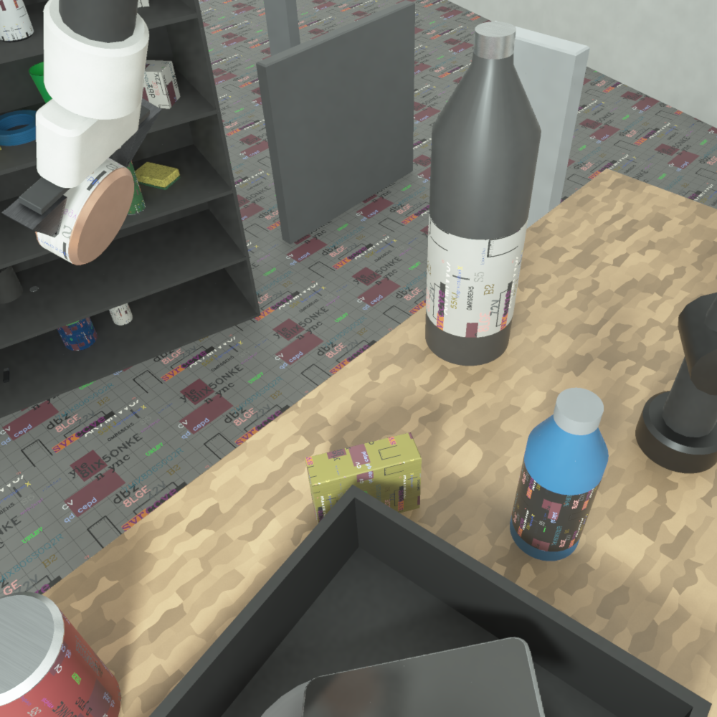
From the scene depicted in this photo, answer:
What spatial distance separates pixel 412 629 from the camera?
50.2 cm

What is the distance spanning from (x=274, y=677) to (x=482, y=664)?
0.158 meters

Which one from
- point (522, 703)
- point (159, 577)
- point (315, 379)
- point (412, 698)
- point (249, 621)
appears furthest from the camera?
point (315, 379)

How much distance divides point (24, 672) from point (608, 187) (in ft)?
2.770

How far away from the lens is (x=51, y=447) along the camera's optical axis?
1.637 meters

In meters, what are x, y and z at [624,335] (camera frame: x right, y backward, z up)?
(0.277, -0.711, 0.024)

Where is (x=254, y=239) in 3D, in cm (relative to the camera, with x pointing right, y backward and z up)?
(-33.5, -220.2, 38.6)

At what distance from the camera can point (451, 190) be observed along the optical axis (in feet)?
1.834

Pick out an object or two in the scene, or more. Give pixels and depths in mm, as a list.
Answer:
- bottle (560,477): 461 mm

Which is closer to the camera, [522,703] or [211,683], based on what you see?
[522,703]

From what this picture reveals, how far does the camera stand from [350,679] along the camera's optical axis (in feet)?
1.424

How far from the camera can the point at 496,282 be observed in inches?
24.28

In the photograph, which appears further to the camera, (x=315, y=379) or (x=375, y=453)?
(x=315, y=379)

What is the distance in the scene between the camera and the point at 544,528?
1.664ft

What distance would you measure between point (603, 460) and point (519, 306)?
31.3cm

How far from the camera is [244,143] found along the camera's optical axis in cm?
265.7

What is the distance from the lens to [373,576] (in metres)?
0.532

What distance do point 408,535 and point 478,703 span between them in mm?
122
